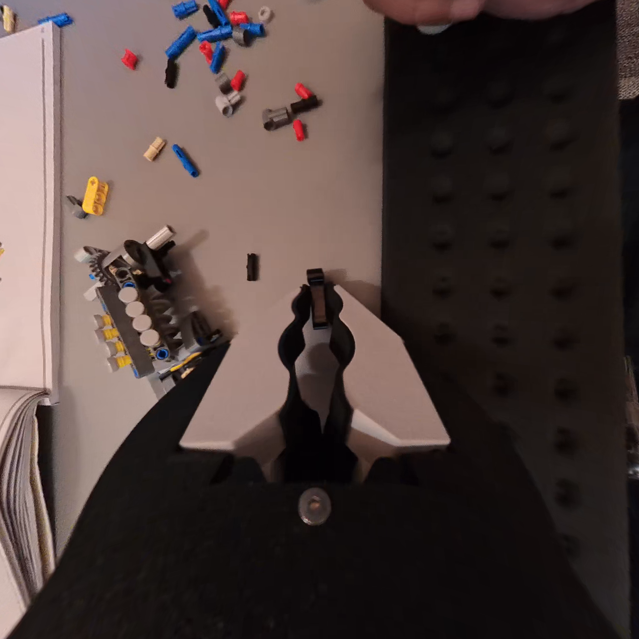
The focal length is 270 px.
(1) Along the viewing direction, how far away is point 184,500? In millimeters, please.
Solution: 51 millimeters, roughly.
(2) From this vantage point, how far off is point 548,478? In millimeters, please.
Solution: I'd say 112 millimeters.
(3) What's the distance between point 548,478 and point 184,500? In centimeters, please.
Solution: Roughly 14.0 centimeters.
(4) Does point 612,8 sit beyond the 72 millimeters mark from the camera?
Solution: yep
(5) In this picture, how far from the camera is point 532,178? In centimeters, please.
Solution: It's 11.8 centimeters away.
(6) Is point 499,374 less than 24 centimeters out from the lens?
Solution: yep
